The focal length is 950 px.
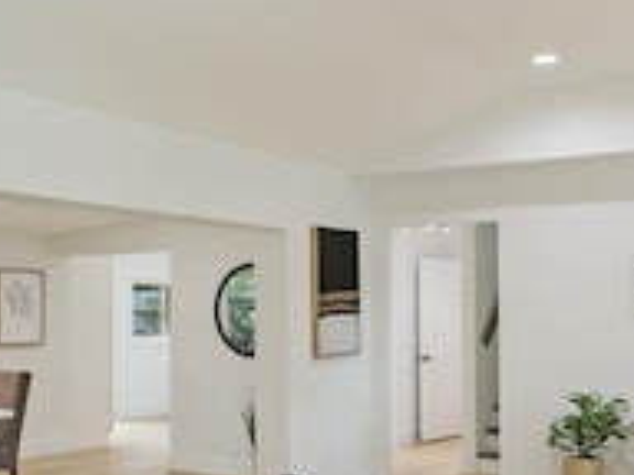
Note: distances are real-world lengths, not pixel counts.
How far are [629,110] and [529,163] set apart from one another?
2.47 ft

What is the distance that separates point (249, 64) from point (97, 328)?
18.7 feet

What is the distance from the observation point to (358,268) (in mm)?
7268

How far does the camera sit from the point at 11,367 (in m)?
8.91

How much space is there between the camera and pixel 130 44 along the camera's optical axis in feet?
14.3

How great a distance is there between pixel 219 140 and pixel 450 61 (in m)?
1.50

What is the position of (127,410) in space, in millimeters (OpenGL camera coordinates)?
(-2553, -2312, -12324)

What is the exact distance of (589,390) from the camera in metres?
6.53

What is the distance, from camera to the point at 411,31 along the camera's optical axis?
15.5 ft

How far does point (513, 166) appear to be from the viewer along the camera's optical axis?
658cm

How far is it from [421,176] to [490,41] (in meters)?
2.31

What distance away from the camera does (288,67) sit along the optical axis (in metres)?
5.03

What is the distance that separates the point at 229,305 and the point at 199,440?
1231 mm

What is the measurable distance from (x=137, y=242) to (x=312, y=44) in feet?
15.1

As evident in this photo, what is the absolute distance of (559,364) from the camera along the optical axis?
6.63 metres

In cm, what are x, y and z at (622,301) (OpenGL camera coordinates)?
(196, -44, -647)

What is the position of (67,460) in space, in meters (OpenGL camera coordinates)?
(-2.38, -2.11, -8.68)

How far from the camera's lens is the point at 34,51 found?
4192 millimetres
